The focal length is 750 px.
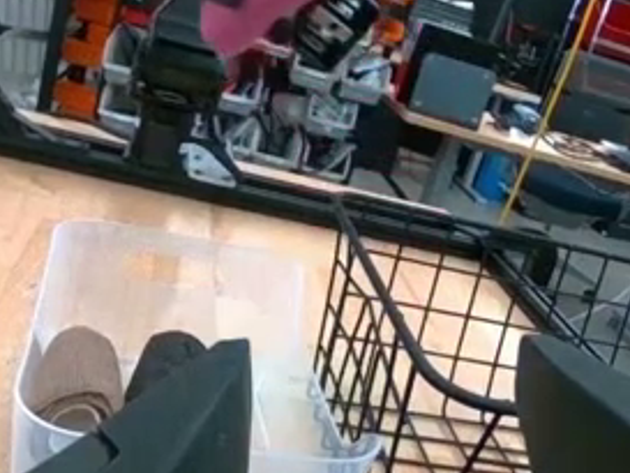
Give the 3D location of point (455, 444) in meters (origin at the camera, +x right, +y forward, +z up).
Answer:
(0.088, 0.465, -0.130)

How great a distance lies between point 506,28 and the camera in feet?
13.58

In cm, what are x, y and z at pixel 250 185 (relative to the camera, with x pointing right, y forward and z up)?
(-7.0, 80.7, 5.5)

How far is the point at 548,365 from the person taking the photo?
94mm

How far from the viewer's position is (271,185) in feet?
2.67

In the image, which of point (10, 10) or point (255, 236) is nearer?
point (255, 236)

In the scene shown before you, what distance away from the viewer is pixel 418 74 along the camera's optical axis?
88.92 inches

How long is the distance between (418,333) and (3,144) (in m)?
0.45

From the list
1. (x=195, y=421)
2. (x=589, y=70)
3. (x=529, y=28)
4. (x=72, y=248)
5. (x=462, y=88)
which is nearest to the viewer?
(x=195, y=421)

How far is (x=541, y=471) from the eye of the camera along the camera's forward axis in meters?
0.10

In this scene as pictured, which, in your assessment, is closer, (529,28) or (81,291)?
(81,291)

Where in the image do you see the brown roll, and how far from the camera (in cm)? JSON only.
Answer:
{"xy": [75, 374], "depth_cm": 33.3}

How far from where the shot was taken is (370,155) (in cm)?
315.8

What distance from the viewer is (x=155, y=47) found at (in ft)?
2.28

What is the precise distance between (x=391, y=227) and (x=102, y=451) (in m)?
0.75

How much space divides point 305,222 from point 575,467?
0.71 m

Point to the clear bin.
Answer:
[229, 294]

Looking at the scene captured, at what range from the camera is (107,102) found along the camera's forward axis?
8.173 ft

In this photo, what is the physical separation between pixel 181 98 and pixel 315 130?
165.2 cm
